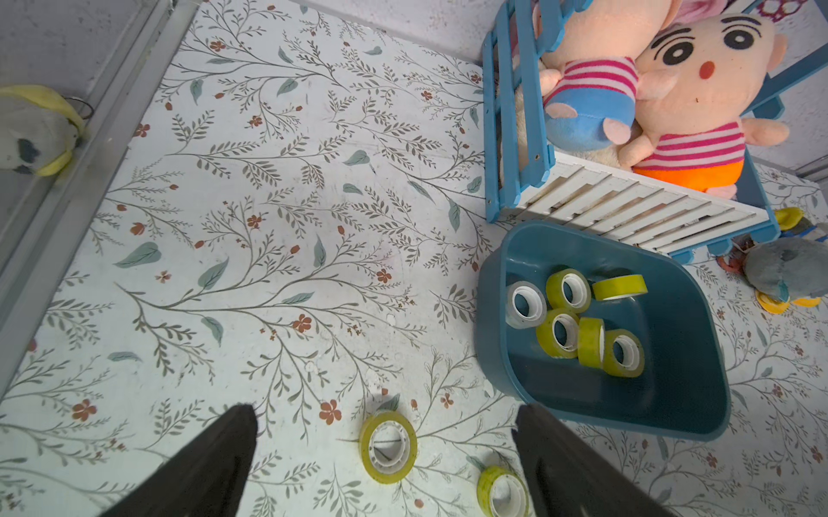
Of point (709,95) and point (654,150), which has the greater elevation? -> point (709,95)
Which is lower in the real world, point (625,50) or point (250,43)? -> point (250,43)
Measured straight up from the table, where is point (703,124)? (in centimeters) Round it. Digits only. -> 12
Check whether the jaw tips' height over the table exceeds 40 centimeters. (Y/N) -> N.
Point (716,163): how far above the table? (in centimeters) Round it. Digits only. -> 11
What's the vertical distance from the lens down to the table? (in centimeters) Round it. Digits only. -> 28
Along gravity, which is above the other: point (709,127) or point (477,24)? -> point (709,127)
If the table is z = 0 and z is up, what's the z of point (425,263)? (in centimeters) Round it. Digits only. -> 0
